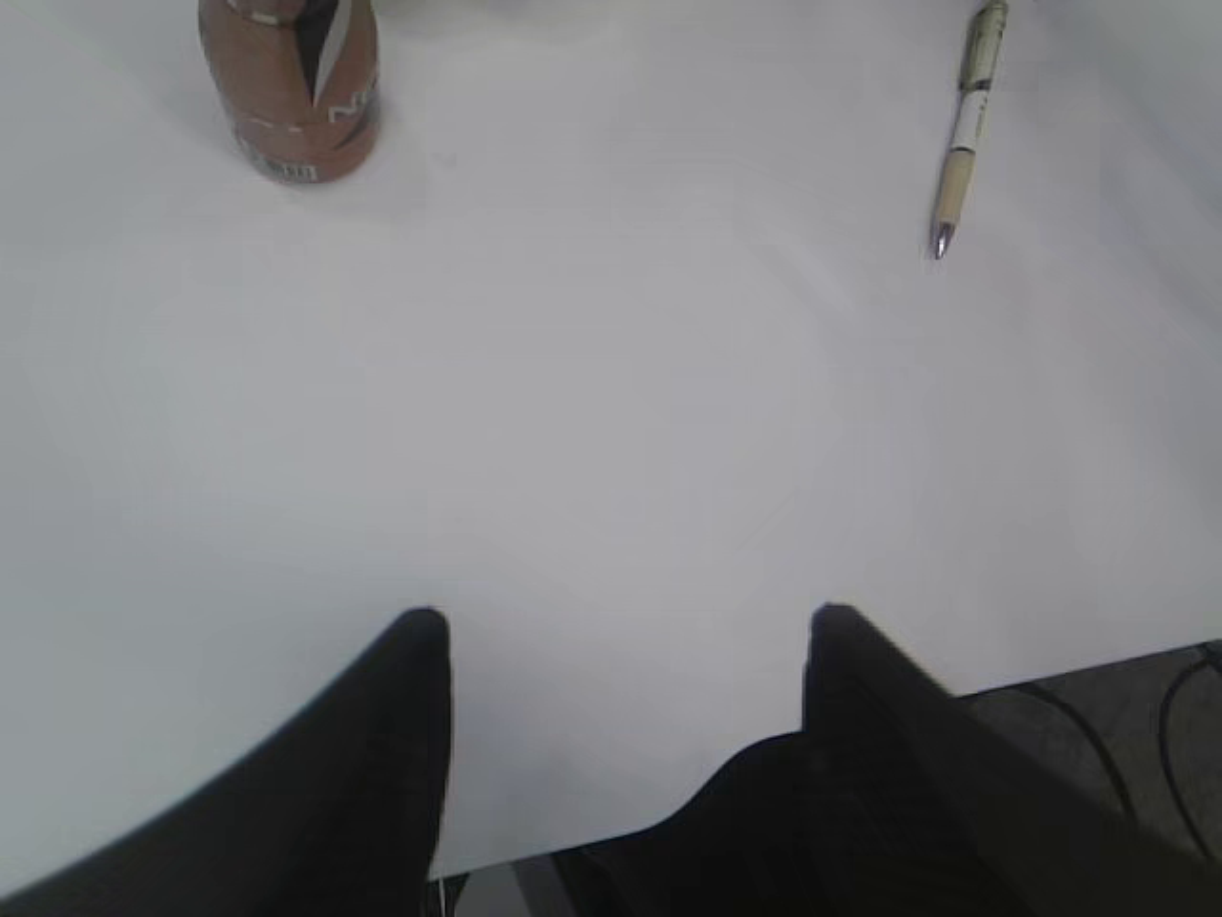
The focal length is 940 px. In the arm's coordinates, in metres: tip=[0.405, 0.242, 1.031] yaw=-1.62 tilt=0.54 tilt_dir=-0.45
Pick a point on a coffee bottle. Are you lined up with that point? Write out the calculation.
Coffee bottle: at (294, 62)
Spot straight below the gripper: (469, 589)
Gap right in the picture ≈ -0.064 m
Gap up in the picture ≈ 0.168 m
Picture right, in the arm's axes = (cos(yaw), sin(yaw)) = (cos(-1.62), sin(-1.62)) = (-0.049, -0.999)
Picture up, in the arm's axes = (-sin(yaw), cos(yaw)) = (0.999, -0.049)
Move = gap right * picture right + gap up * picture up = -0.064 * (-0.049, -0.999) + 0.168 * (0.999, -0.049) = (0.171, 0.056) m
New position = tip + move = (0.405, 0.242) + (0.171, 0.056) = (0.576, 0.298) m
Length of the move = sqrt(0.171^2 + 0.056^2) = 0.180 m
Lined up (within 0.02 m)? 0.180 >= 0.02, so no
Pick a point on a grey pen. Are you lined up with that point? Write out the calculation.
Grey pen: at (978, 71)
Spot straight below the gripper: (469, 589)
Gap right in the picture ≈ 0.241 m
Gap up in the picture ≈ 0.248 m
Picture right, in the arm's axes = (cos(yaw), sin(yaw)) = (cos(-1.62), sin(-1.62)) = (-0.049, -0.999)
Picture up, in the arm's axes = (-sin(yaw), cos(yaw)) = (0.999, -0.049)
Move = gap right * picture right + gap up * picture up = 0.241 * (-0.049, -0.999) + 0.248 * (0.999, -0.049) = (0.236, -0.253) m
New position = tip + move = (0.405, 0.242) + (0.236, -0.253) = (0.641, -0.011) m
Length of the move = sqrt(0.236^2 + (-0.253)^2) = 0.346 m
Lined up (within 0.02 m)? 0.346 >= 0.02, so no
